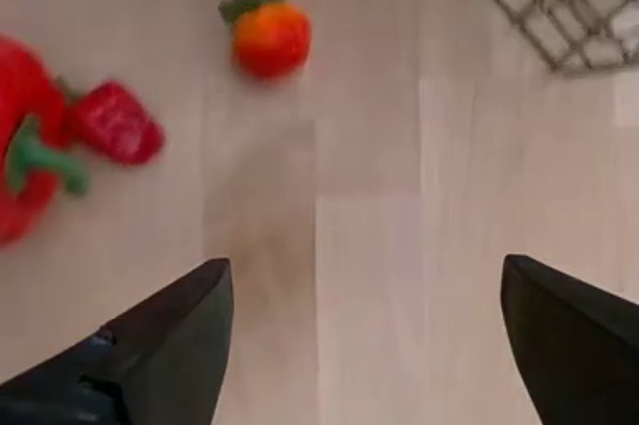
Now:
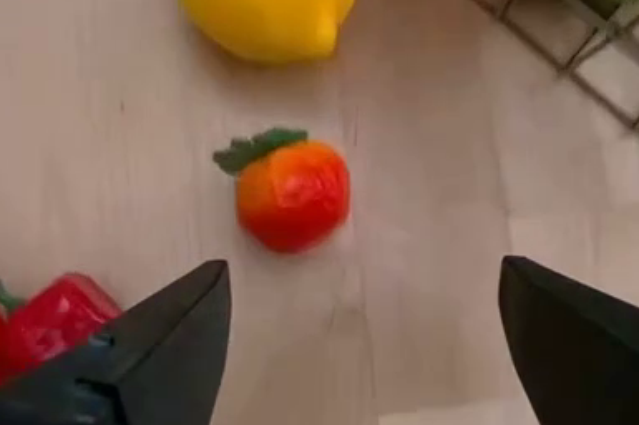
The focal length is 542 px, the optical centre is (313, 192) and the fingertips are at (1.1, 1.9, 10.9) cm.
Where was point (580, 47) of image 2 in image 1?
out of view
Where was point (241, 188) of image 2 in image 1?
[235, 30]
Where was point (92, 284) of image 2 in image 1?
[128, 88]
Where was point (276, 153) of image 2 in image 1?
[262, 9]
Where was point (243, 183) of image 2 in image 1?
[236, 27]
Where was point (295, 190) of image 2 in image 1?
[274, 36]
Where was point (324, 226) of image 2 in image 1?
[291, 66]
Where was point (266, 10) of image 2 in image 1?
out of view
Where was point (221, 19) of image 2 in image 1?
out of view
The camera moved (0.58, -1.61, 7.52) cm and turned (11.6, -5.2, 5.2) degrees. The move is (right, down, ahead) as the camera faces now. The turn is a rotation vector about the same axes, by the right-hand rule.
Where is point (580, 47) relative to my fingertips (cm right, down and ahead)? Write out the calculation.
In image 1: out of view, so can't triangulate
Depth ≈ 18.4 cm
Right of the camera ≈ 9.2 cm
Down from the camera ≈ -5.0 cm
Offset = (right, down, depth) - fingertips = (9.2, -5.0, 18.4) - (1.1, 1.9, 10.9) = (8.1, -6.9, 7.5) cm
Between the fingers? no
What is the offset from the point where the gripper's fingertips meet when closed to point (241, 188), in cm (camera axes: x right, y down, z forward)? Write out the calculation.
In image 1: (235, 30)
Lens distortion: small
With the camera's turn undone = (235, 30) rotated by (-11.6, 5.2, -5.2) degrees = (278, 150)
Parallax in y = 150 - 188 = -38 px
Pixels from centre = 150 - 192 = -42 px
Depth = (focal length · move down - pixels from centre · move ahead) / parallax = (542 · (-1.61) - (-42) · 7.52) / (-38) = (-872.62 - (-315.84)) / (-38) = -556.78 / (-38) = 14.7 cm
Right of the camera = (x - centre x) · depth / focal length = (241 - 313) · 14.7 / 542 = -2.0 cm
Down from the camera = (y - centre y) · depth / focal length = (188 - 192) · 14.7 / 542 = -0.1 cm
Offset = (right, down, depth) - fingertips = (-2.0, -0.1, 14.7) - (1.1, 1.9, 10.9) = (-3.1, -2.0, 3.8) cm
Between the fingers? no
